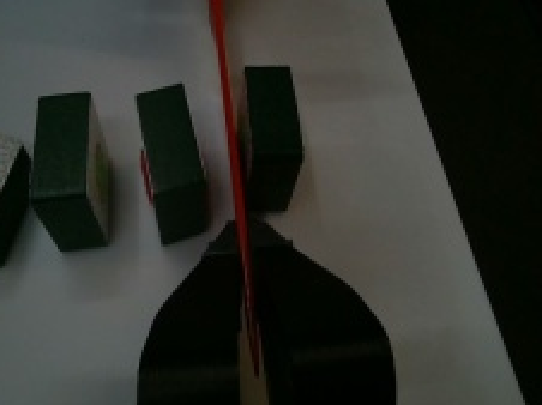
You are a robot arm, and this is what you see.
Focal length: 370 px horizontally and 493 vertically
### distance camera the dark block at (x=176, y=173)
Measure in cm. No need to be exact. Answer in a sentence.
In this image, the depth of the dark block at (x=176, y=173) is roughly 13 centimeters.

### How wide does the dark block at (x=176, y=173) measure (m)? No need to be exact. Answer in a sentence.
The width across the dark block at (x=176, y=173) works out to 0.02 meters.

